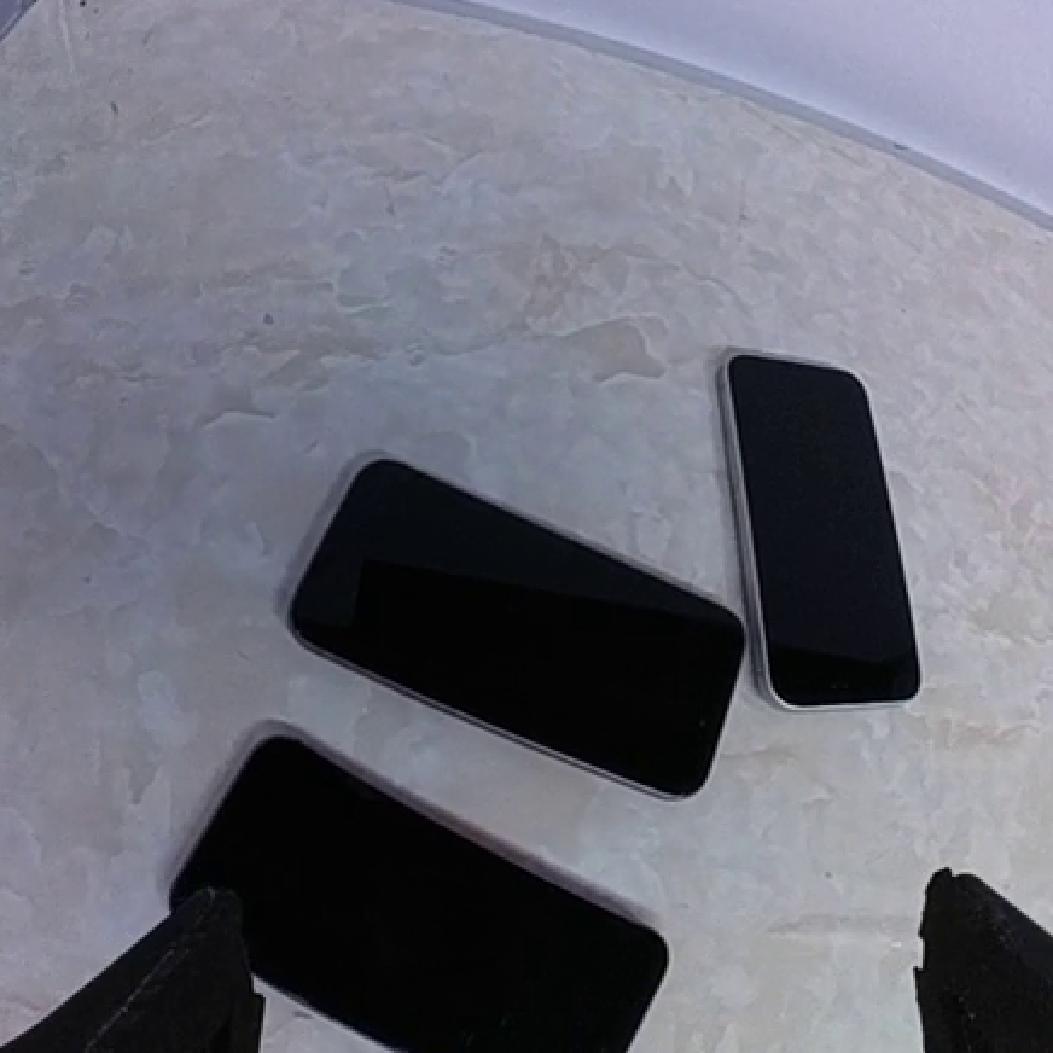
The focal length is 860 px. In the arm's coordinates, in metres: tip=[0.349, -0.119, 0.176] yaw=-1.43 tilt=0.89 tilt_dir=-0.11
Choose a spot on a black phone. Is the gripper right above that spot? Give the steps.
Black phone: at (397, 926)
Spot straight below the gripper: (426, 889)
Gap right in the picture ≈ -0.009 m
Gap up in the picture ≈ -0.012 m
Picture right, in the arm's axes = (cos(yaw), sin(yaw)) = (cos(-1.43), sin(-1.43)) = (0.140, -0.990)
Picture up, in the arm's axes = (-sin(yaw), cos(yaw)) = (0.990, 0.140)
Move = gap right × picture right + gap up × picture up = -0.009 × (0.140, -0.990) + (-0.012) × (0.990, 0.140) = (-0.013, 0.007) m
Goal = tip + move = (0.349, -0.119) + (-0.013, 0.007) = (0.336, -0.112) m
Length of the move = √((-0.013)² + 0.007²) = 0.015 m
Lined up (within 0.02 m)? 0.015 < 0.02, so yes
